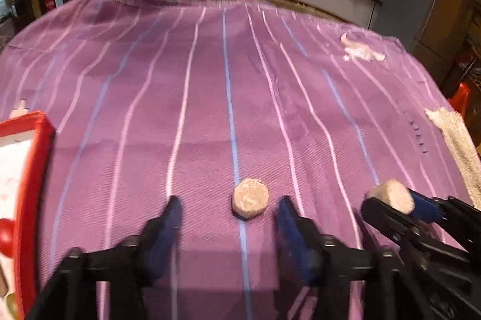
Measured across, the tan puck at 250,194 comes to 0.021 m.
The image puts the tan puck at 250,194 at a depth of 0.118 m.
